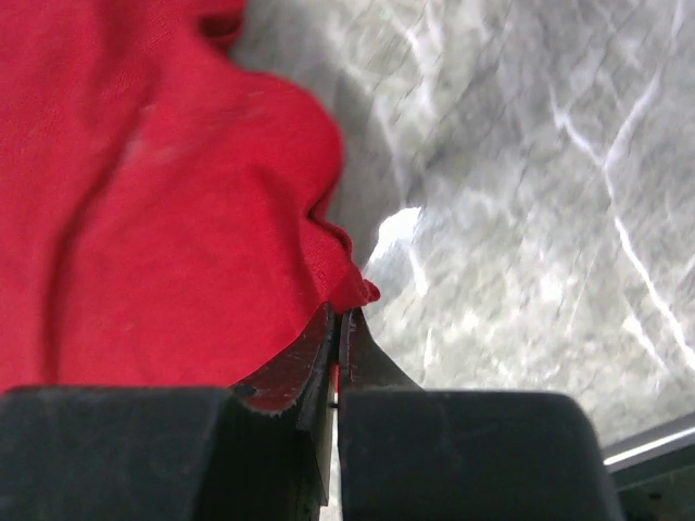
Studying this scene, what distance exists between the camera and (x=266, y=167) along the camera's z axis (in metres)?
0.16

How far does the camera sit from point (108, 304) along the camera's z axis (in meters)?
0.22

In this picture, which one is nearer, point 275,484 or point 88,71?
point 275,484

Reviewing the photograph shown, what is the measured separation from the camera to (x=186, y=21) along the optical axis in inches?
5.38

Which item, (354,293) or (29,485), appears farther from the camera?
(354,293)

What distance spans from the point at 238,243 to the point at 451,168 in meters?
0.09

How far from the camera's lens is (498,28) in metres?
0.13

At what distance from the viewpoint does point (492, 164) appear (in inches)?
5.88

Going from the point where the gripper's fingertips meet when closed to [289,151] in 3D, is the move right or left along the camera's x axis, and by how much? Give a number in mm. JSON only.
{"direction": "left", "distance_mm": 19}

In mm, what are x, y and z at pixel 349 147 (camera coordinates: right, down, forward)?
(-3, -40, 155)

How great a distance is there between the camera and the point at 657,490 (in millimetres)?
226

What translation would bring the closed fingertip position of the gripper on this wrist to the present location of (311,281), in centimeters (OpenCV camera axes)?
(-1.3, -0.9, 2.6)

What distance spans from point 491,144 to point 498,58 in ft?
0.09

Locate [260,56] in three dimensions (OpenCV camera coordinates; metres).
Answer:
(-0.032, -0.068, 0.142)

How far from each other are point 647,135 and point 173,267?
0.630 ft

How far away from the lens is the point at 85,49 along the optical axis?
0.482 ft

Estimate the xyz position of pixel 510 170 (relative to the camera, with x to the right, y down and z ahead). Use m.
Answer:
(0.054, -0.031, 0.150)

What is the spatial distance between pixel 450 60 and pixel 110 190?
14.4 cm

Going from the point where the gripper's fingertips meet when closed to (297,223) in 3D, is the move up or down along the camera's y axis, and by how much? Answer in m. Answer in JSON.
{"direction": "up", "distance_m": 0.032}

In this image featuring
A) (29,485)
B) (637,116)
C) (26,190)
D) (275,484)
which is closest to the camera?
(29,485)

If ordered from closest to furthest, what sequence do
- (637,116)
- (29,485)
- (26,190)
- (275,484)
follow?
1. (29,485)
2. (275,484)
3. (637,116)
4. (26,190)

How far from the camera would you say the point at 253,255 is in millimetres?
181

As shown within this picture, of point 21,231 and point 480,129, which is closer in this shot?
point 480,129

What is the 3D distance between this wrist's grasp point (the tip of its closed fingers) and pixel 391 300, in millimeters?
48

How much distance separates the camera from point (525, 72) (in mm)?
131

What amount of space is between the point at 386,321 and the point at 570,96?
0.12m

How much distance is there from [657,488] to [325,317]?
0.733 ft
